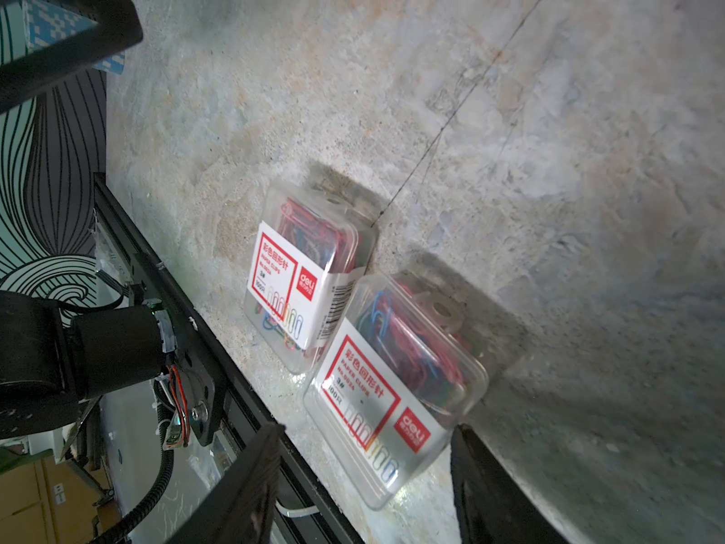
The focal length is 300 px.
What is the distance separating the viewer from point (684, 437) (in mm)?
79

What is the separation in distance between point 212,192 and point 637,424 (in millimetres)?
241

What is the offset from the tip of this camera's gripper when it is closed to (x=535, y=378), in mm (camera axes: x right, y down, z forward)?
(56, -18, 3)

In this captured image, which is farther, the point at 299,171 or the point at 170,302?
the point at 170,302

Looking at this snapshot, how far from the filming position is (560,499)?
0.097m

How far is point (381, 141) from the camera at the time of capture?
12.5cm

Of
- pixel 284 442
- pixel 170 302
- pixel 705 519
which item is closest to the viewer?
pixel 705 519

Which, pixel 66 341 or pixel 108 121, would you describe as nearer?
pixel 66 341

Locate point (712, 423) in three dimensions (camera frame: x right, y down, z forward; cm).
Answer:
(8.6, 3.5, 7.6)

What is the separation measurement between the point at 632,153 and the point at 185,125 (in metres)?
0.261

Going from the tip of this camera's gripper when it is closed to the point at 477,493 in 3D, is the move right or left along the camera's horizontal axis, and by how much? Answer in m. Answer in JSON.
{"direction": "right", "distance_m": 0.029}

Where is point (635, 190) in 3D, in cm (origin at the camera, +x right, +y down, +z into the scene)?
(7.2, -2.0, 8.1)

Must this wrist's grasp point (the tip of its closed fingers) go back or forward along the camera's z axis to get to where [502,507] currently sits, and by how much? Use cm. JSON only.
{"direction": "back", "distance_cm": 3.0}

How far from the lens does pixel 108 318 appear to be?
0.800ft

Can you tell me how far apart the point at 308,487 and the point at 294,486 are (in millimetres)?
15

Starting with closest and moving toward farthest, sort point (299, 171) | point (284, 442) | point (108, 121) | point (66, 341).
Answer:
1. point (299, 171)
2. point (284, 442)
3. point (66, 341)
4. point (108, 121)

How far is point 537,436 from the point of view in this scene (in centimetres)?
10.0

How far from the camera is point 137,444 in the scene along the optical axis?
16.40 inches

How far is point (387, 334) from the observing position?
4.21 inches

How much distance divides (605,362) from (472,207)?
5.8cm

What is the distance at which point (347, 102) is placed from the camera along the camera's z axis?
0.437 feet

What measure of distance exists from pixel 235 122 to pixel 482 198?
156 millimetres

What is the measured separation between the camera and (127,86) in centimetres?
29.9

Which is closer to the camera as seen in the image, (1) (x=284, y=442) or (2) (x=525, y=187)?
(2) (x=525, y=187)

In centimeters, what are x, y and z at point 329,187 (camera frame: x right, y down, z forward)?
(-1.6, -3.8, 14.6)

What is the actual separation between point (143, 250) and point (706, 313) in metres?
0.403

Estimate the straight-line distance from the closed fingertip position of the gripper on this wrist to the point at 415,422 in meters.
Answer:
0.018
